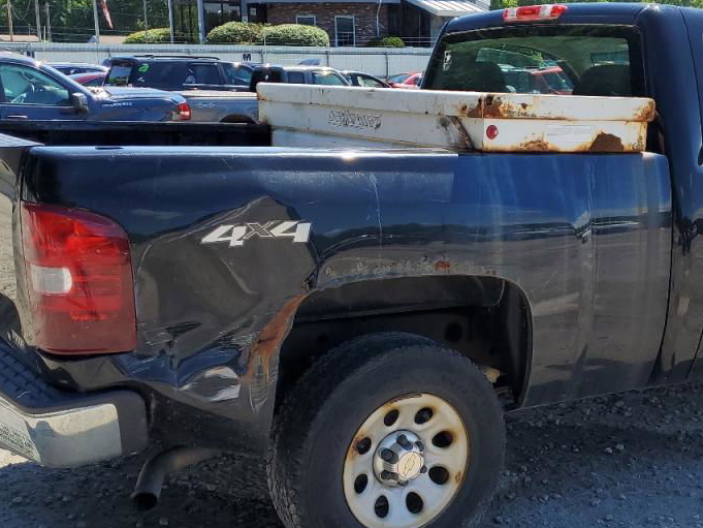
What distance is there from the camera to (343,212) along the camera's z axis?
3267 millimetres

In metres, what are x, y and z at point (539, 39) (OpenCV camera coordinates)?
(0.84, -1.01, 4.63)

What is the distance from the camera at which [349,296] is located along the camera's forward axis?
11.6 feet

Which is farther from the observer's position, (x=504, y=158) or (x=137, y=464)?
(x=137, y=464)

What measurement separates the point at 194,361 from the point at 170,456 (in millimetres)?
439

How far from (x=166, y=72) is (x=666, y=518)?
16.7 m

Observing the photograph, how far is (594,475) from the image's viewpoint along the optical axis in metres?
4.49

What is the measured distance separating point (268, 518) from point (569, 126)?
1.91 m

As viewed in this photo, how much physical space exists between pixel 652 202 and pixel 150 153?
1866mm

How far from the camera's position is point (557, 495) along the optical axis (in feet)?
14.1

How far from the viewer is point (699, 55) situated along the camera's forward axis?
4.08 meters

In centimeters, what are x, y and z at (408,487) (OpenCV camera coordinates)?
(20, 77, 357)

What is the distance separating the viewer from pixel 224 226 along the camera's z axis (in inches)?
122

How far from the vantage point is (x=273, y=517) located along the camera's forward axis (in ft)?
13.5

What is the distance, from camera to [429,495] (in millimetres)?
3600

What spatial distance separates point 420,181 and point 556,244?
579 mm

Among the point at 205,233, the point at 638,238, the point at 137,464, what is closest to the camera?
the point at 205,233

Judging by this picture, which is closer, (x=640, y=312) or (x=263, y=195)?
(x=263, y=195)

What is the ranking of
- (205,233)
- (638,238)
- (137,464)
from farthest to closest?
(137,464), (638,238), (205,233)

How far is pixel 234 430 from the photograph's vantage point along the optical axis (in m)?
3.25

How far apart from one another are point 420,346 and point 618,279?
2.76 feet

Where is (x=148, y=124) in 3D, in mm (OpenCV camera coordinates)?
(-894, -616, 4764)

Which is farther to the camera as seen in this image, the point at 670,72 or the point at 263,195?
the point at 670,72
